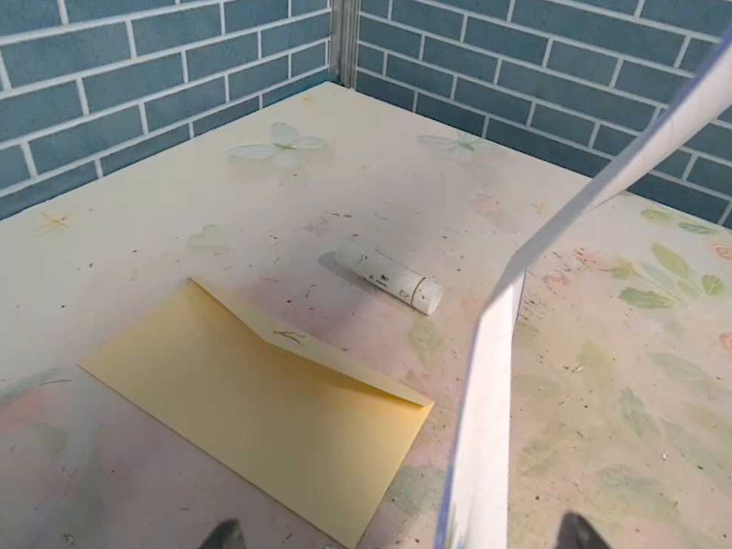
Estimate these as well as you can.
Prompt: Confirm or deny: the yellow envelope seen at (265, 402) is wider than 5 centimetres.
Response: yes

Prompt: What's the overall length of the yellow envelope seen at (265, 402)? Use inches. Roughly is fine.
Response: 9 inches or so.

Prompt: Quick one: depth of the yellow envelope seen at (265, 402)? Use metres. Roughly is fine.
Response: Estimated at 0.34 metres.

